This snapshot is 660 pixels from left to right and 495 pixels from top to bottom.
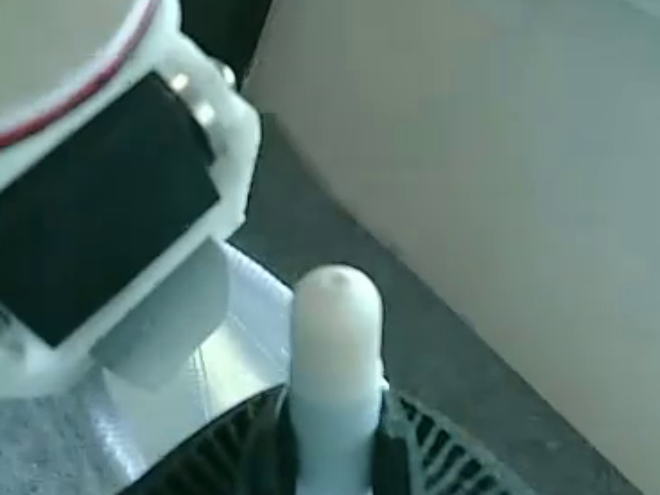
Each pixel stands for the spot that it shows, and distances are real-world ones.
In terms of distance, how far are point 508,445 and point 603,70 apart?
0.743 ft

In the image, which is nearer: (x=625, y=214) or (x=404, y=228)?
(x=625, y=214)

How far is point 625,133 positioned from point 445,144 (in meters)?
0.139

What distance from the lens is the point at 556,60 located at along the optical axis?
0.494 metres

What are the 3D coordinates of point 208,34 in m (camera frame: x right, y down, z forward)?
(-0.104, -0.183, 0.708)

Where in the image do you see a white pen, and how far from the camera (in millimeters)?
[334,347], 117 millimeters

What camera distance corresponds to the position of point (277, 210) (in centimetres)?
60.7

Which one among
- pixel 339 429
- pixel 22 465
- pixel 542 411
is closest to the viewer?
pixel 339 429

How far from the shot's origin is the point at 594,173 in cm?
47.9

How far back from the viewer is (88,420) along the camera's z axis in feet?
1.206

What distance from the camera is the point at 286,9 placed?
0.696 meters

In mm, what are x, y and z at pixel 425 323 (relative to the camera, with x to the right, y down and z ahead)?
(65, 51, 540)

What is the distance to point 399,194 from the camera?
23.80 inches

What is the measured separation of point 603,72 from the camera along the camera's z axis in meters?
0.469

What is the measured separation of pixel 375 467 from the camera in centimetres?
12.5

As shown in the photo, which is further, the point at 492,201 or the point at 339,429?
the point at 492,201

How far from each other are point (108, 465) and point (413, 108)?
34.5 cm

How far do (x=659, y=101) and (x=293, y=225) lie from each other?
267 mm
